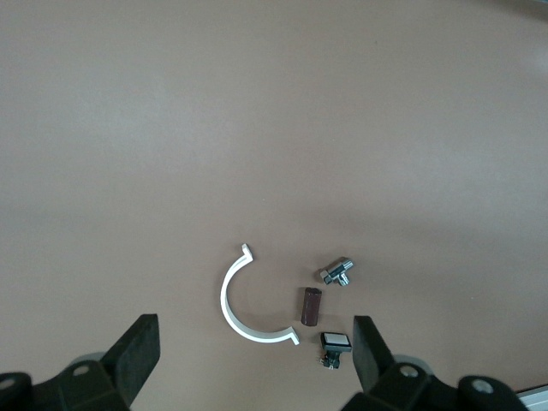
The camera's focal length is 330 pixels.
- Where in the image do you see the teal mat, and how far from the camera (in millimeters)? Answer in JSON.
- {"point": null, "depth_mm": null}
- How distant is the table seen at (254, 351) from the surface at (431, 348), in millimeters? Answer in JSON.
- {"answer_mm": 331}
